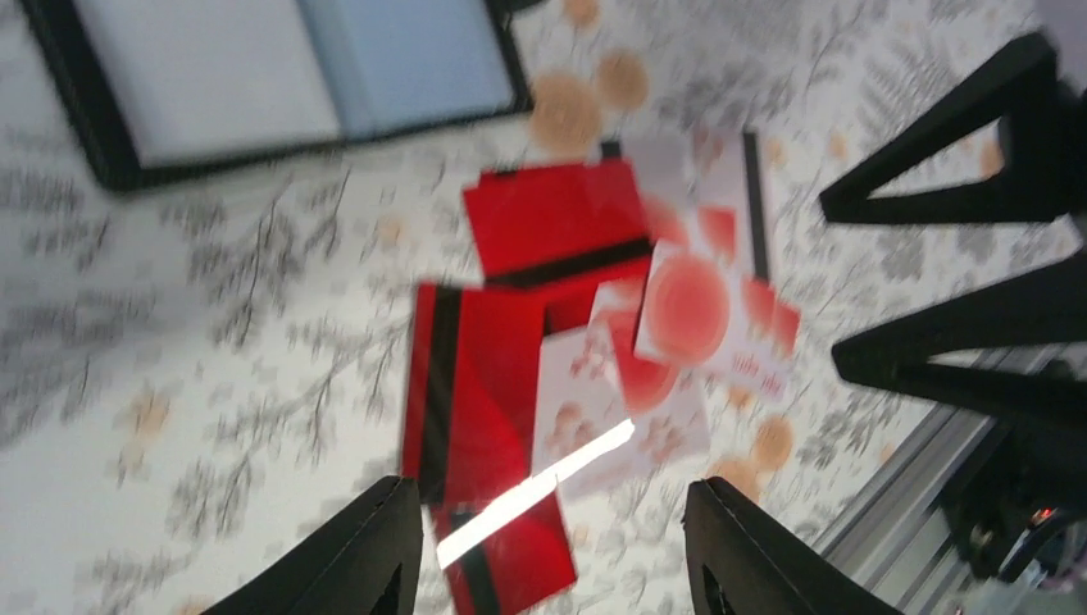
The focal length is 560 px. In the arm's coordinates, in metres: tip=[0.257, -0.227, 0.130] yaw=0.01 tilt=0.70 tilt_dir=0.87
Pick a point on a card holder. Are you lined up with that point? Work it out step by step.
Card holder: at (122, 114)
Where the gripper would land if lowered straight down: (395, 424)
Error right in the image ≈ -0.086 m
Error up in the image ≈ 0.101 m
Image right, in the arm's axes = (cos(yaw), sin(yaw)) = (cos(0.01), sin(0.01)) = (1.000, 0.010)
Image up, in the arm's axes = (-sin(yaw), cos(yaw)) = (-0.010, 1.000)
Move = error right × image right + error up × image up = -0.086 × (1.000, 0.010) + 0.101 × (-0.010, 1.000) = (-0.087, 0.100) m
New position = tip + move = (0.257, -0.227) + (-0.087, 0.100) = (0.170, -0.127) m
Distance to move = √((-0.087)² + 0.100²) = 0.133 m
Lined up (within 0.02 m)? 0.133 ≥ 0.02, so no
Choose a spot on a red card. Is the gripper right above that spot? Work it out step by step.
Red card: at (477, 336)
Where the gripper would land if lowered straight down: (395, 424)
Error right in the image ≈ 0.031 m
Error up in the image ≈ 0.033 m
Image right, in the arm's axes = (cos(yaw), sin(yaw)) = (cos(0.01), sin(0.01)) = (1.000, 0.010)
Image up, in the arm's axes = (-sin(yaw), cos(yaw)) = (-0.010, 1.000)
Move = error right × image right + error up × image up = 0.031 × (1.000, 0.010) + 0.033 × (-0.010, 1.000) = (0.031, 0.033) m
New position = tip + move = (0.257, -0.227) + (0.031, 0.033) = (0.288, -0.194) m
Distance to move = √(0.031² + 0.033²) = 0.045 m
Lined up (within 0.02 m)? 0.045 ≥ 0.02, so no
